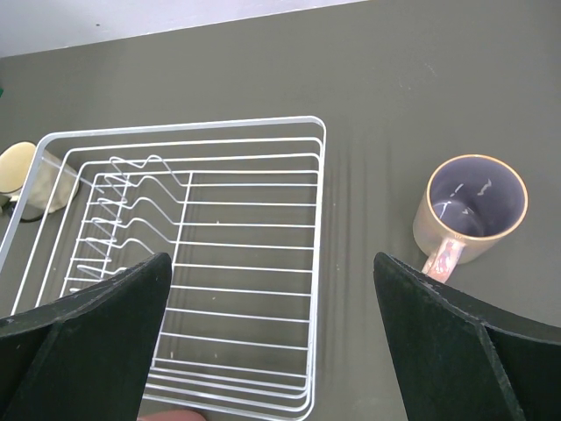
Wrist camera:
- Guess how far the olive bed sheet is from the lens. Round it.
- I can't find the olive bed sheet in this picture.
- purplish cup visible? True or false?
- True.
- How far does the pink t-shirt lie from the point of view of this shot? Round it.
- There isn't a pink t-shirt in this view.
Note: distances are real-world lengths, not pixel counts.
- Tell me how far it is between point 158,181 and point 209,111. Round it.
- ~6 inches
